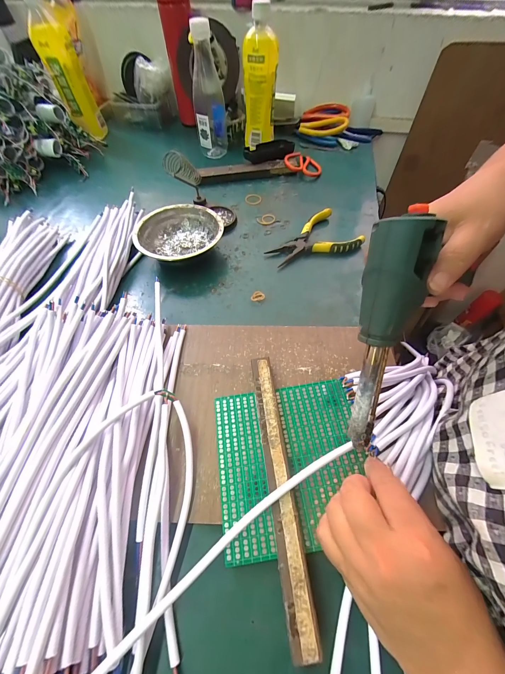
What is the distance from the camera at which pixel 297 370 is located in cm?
29.1

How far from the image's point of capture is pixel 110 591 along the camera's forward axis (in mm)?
177

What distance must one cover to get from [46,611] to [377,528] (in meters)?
0.218

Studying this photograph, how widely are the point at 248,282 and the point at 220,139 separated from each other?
410mm

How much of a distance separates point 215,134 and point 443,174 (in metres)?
0.544

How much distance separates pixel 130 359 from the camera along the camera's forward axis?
27.2cm

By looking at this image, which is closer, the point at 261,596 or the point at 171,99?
the point at 261,596

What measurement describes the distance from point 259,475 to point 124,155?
2.246 ft

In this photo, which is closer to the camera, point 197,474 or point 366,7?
point 197,474

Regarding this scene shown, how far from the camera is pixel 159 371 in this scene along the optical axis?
272 mm

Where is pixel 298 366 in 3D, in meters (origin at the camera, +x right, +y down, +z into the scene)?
(0.052, 0.034, 0.293)

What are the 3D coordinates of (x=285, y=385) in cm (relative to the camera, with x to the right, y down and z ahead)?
(3.6, 5.2, 28.0)

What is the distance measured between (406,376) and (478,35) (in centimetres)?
62.1

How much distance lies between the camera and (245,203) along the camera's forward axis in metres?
0.475

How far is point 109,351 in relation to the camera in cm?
27.1

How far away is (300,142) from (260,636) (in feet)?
2.501

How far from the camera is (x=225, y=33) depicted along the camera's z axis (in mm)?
494

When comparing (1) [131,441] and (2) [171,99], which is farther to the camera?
(2) [171,99]

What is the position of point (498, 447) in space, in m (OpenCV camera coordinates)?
(0.148, 0.067, 0.155)

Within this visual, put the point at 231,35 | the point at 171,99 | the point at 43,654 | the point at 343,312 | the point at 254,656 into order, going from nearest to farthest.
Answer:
the point at 43,654
the point at 254,656
the point at 343,312
the point at 231,35
the point at 171,99

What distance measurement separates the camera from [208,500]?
22.3cm

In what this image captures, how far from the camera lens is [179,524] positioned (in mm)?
214

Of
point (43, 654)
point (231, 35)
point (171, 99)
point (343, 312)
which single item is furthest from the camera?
point (171, 99)
